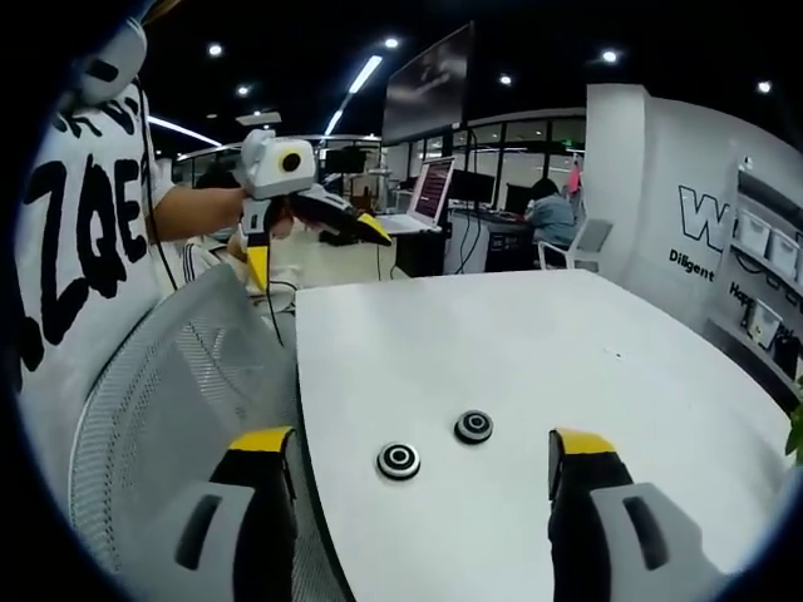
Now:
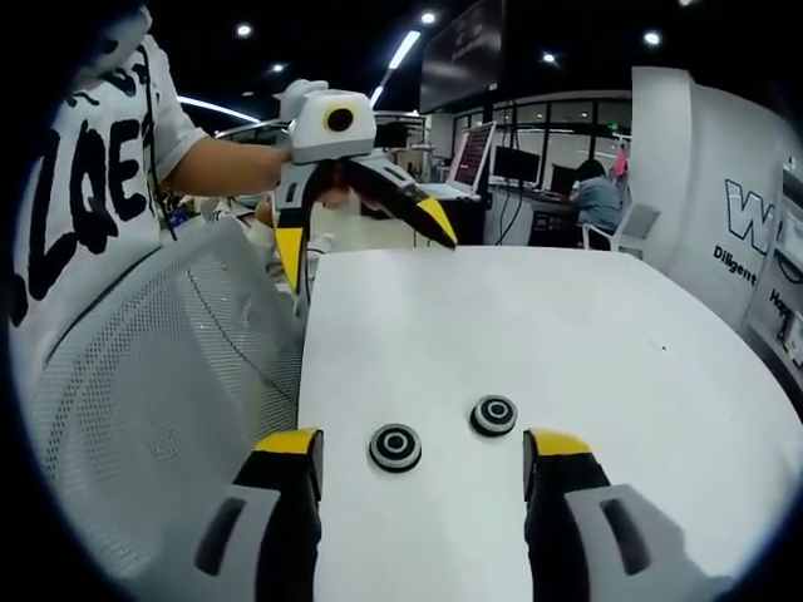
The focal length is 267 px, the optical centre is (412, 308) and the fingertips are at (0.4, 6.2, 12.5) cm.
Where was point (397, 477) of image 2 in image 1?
[403, 484]
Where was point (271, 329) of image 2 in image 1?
[265, 364]
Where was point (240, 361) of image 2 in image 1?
[238, 398]
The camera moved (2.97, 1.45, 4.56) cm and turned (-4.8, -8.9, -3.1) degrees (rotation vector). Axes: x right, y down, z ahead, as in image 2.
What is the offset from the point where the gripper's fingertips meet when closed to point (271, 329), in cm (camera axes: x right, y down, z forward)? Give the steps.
In image 1: (265, 364)
Lens distortion: large, but it has little effect on this depth
With the camera's turn undone = (265, 364) rotated by (4.8, 8.9, 3.1) degrees = (315, 332)
Shift in x = 315 − 271 = 44 px
Pixels from centre = 315 − 412 = -97 px
Depth = (focal length × move right − pixels from centre × move ahead) / shift = (267 × 2.97 − (-97) × 4.56) / 44 = (792.99 − (-442.32)) / 44 = 1235.31 / 44 = 28.1 cm
Right of the camera ≈ -16.5 cm
Down from the camera ≈ 2.4 cm
Offset = (right, down, depth) − fingertips = (-16.5, 2.4, 28.1) − (0.4, 6.2, 12.5) = (-16.9, -3.8, 15.6) cm
Would the fingertips close on that exact spot? no
